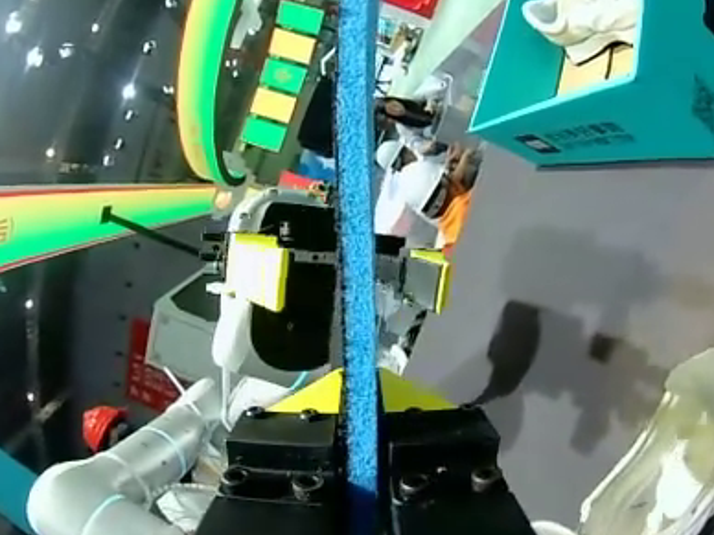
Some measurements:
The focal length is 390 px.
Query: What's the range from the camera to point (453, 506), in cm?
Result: 6.6 centimetres.
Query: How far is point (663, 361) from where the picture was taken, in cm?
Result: 26.2 centimetres.
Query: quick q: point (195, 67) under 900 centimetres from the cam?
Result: Yes.
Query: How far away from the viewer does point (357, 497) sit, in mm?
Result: 80 millimetres.
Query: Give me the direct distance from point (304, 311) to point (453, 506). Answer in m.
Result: 0.199 metres.
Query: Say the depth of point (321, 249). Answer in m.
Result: 0.234 metres.
